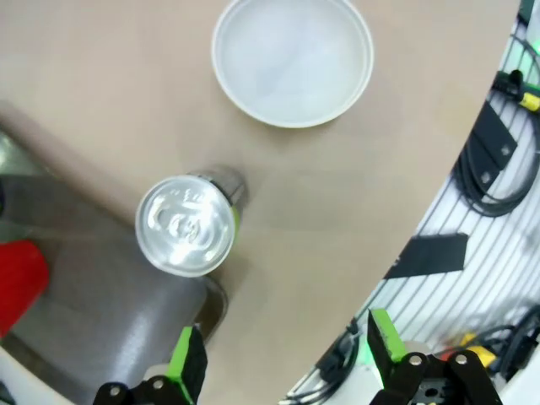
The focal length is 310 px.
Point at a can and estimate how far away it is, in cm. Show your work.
Position in the image: (186, 225)
Endpoints: (141, 201), (233, 231)
Span in the image = sqrt((233 - 141)^2 + (231 - 201)^2) = 97 px
True span: about 4.0 cm
Distance = focal length * true span / span in the image = 310 * 4.0 / 97 = 12.8 cm
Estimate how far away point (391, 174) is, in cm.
24.0
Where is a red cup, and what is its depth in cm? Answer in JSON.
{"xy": [17, 283], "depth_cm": 21.0}
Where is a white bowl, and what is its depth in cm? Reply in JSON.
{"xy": [292, 59], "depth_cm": 21.0}
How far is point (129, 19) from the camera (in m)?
0.203
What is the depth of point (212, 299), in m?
0.256
